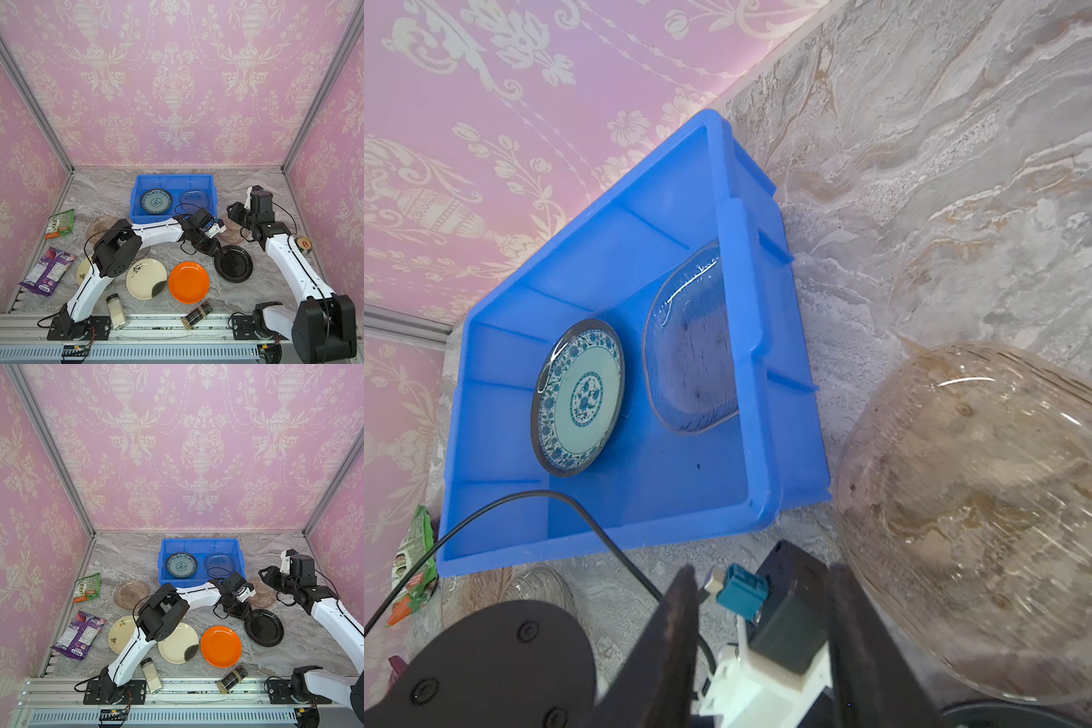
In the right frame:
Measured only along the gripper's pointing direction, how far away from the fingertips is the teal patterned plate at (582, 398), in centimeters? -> 30.7 cm
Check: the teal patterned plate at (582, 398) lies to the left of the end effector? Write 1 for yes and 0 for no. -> 1
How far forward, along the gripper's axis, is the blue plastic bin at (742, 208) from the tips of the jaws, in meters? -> 0.178 m
